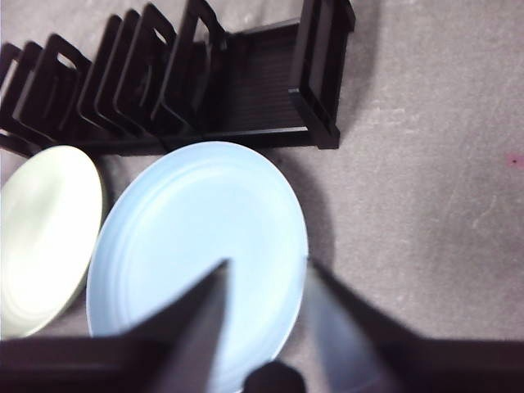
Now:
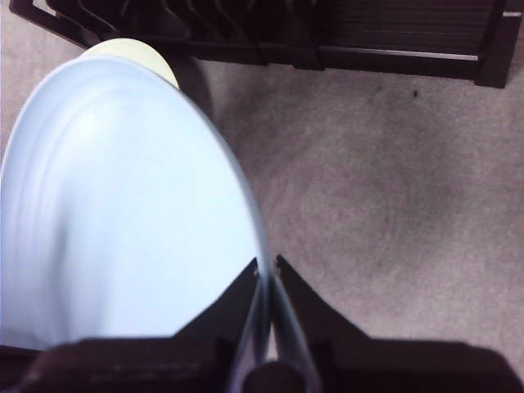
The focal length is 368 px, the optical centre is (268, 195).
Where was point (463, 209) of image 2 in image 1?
[321, 245]
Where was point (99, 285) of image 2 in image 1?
out of view
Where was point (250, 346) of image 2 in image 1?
on the gripper
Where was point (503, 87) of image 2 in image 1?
[337, 148]
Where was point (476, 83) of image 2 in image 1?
[319, 148]
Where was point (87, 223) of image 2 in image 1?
out of view
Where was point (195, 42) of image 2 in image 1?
[114, 141]
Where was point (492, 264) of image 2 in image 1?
hidden
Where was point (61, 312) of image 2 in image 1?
out of view
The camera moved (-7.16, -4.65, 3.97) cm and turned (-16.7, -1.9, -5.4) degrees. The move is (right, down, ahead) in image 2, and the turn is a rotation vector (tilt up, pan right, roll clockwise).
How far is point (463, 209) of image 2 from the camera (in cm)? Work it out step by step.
Match in image 1: (321, 245)
Lens distortion: small
Without the rotation = (321, 245) rotated by (16.7, 1.9, 5.4) degrees = (334, 143)
Disparity in x = 334 - 463 = -129 px
Pixels from centre = 334 - 268 = 66 px
Depth = (focal length · move right - pixels from centre · move ahead) / disparity = (368 · (-7.16) - 66 · 3.97) / (-129) = (-2634.88 - 262.02) / (-129) = -2896.9 / (-129) = 22.5 cm
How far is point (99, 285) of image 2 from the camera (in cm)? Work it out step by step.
Match in image 1: out of view, so can't triangulate
Depth ≈ 19.8 cm
